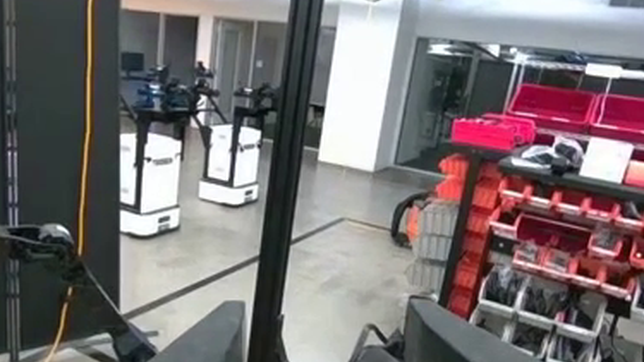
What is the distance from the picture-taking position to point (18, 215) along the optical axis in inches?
90.32

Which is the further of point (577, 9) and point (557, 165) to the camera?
point (577, 9)

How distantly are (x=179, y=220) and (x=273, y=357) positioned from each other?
3.992 m

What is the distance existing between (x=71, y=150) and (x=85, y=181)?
16.3 centimetres

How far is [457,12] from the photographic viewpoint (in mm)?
5686

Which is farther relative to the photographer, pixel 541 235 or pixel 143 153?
pixel 143 153

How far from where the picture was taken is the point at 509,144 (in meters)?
2.596

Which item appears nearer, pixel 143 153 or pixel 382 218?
pixel 143 153

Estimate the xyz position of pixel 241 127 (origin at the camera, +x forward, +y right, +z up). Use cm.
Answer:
(509.3, -75.1, 48.2)

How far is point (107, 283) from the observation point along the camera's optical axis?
2.725 m

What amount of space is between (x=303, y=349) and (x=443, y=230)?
3.198 feet

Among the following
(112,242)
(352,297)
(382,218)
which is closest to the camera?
(112,242)

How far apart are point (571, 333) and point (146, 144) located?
2950mm

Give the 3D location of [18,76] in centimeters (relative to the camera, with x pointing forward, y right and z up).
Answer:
(216.7, -123.4, 42.7)

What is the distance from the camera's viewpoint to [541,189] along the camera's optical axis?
2239 millimetres

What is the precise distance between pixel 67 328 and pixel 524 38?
15.415ft

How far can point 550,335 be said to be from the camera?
2.200 metres

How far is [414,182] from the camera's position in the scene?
608.6cm

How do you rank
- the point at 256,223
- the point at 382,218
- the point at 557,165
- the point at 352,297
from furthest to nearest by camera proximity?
1. the point at 382,218
2. the point at 256,223
3. the point at 352,297
4. the point at 557,165

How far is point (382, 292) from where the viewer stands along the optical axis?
3.862m

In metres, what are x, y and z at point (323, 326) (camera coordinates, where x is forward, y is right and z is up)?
(3.220, 0.006, -0.863)

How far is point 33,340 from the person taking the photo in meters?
2.409

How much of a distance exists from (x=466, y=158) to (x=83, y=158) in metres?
1.791
